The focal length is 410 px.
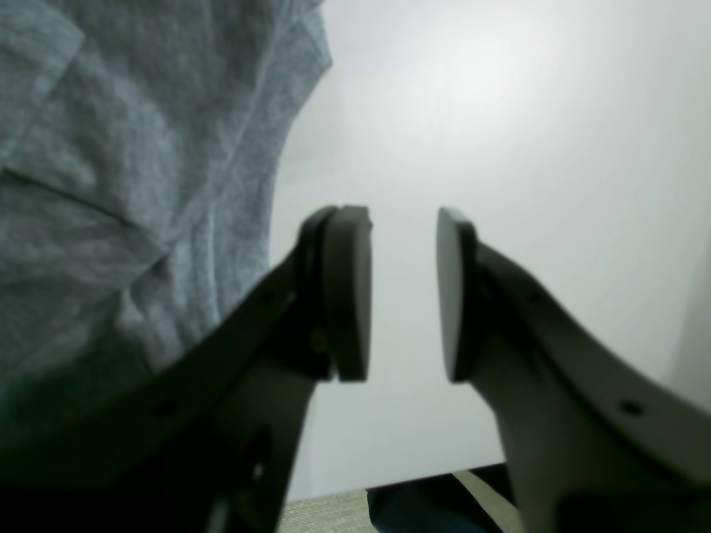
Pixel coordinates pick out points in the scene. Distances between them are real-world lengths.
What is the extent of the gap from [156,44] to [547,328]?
0.502ft

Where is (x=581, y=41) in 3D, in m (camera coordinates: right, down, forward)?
(0.134, -0.134, 0.226)

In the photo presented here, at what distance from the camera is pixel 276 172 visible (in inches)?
6.57

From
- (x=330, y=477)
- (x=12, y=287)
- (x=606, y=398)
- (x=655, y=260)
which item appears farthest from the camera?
(x=655, y=260)

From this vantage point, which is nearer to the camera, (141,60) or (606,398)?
(606,398)

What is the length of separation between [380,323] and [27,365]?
125 mm

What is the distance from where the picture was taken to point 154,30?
14.5cm

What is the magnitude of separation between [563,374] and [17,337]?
157 mm

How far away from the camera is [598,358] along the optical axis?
5.9 centimetres

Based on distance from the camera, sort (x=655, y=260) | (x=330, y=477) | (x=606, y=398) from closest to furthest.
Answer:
(x=606, y=398), (x=330, y=477), (x=655, y=260)

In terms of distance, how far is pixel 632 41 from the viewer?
0.244 metres

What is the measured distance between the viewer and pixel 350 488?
19.2cm

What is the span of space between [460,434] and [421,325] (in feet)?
0.226

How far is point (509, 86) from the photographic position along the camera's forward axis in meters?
0.208

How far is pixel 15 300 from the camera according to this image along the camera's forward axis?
13.6cm

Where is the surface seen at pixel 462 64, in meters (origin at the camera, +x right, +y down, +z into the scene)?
(0.053, -0.100, 0.196)

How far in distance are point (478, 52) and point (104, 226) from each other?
18.1 centimetres

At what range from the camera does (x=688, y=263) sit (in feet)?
0.956

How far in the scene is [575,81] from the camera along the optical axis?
8.93 inches

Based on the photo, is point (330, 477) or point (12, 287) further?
point (330, 477)

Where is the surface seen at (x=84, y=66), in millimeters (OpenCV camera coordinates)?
(-85, -63, 138)

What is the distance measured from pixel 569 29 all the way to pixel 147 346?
266mm

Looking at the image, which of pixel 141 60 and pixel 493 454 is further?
pixel 493 454
